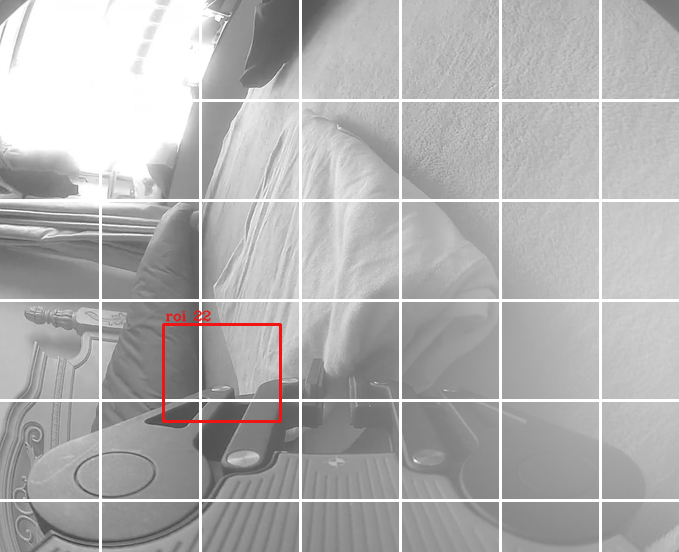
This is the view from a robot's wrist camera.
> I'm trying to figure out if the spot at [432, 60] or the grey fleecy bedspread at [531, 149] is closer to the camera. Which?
the grey fleecy bedspread at [531, 149]
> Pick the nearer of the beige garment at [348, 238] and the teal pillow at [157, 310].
the beige garment
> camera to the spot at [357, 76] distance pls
23.5 centimetres
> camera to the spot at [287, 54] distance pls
42.7 centimetres
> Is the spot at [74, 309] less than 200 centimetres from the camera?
yes
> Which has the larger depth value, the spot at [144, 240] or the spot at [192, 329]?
the spot at [144, 240]
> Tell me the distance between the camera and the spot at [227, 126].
132.9 centimetres
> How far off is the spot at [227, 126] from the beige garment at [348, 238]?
153.1 centimetres
